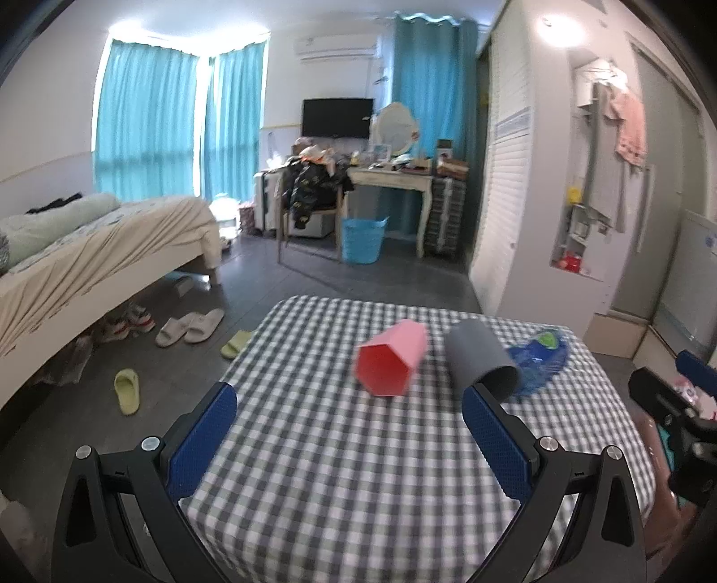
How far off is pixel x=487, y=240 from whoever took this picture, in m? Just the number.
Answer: 1.59
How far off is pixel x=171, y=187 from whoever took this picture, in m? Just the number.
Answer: 2.60
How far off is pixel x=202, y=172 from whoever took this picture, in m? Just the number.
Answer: 2.94
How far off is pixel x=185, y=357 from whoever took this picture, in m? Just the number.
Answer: 1.04
